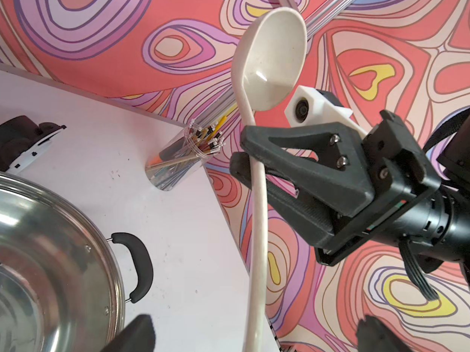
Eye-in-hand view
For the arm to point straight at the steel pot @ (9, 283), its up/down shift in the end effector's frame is 5.9 inches down.
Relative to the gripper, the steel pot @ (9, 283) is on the left.
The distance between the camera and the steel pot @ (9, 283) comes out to 12.3 inches.
